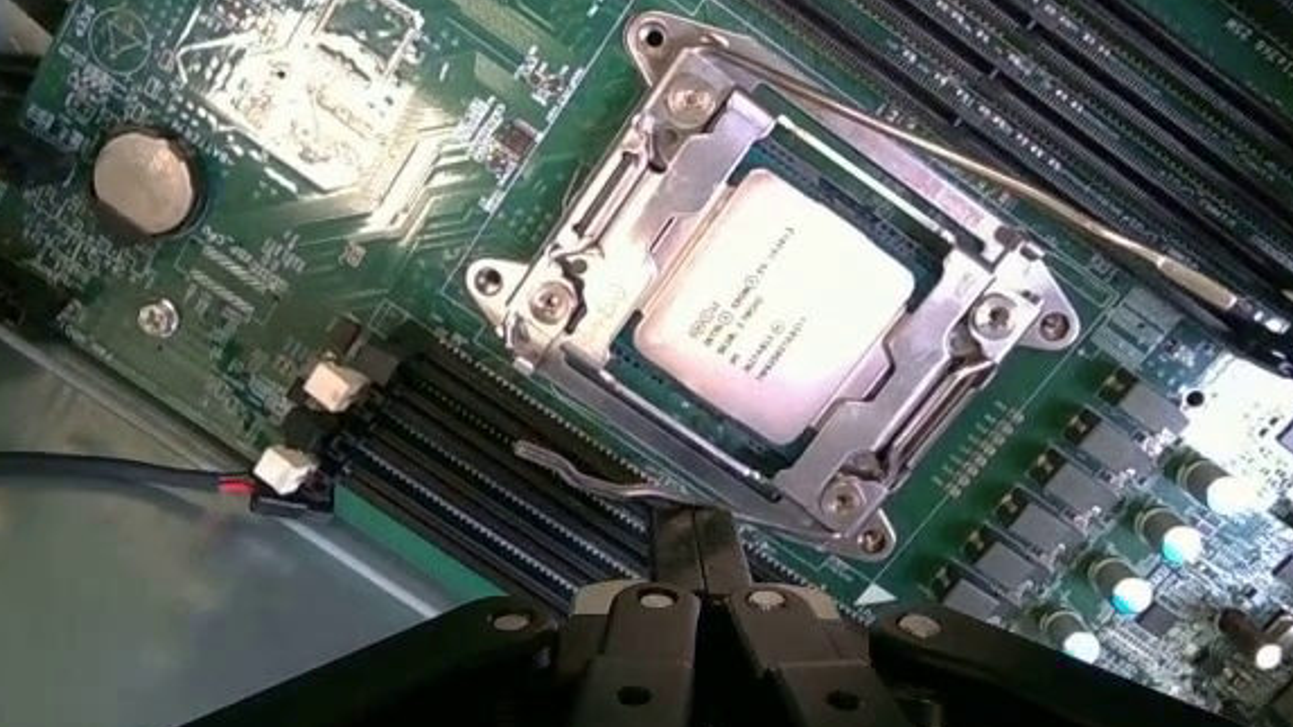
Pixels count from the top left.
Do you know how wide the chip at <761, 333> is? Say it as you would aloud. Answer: four centimetres
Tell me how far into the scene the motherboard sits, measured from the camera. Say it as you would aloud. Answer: sixteen centimetres
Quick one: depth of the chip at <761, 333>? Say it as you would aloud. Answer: seventeen centimetres
